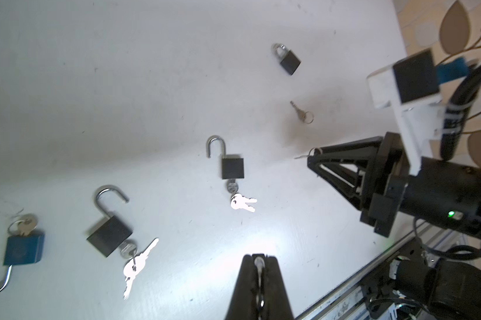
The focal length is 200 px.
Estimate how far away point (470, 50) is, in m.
0.460
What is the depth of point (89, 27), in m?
0.237
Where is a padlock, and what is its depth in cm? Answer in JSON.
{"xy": [289, 62], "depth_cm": 34.0}
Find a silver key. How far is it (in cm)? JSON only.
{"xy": [132, 269], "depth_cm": 22.7}
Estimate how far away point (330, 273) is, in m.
0.339
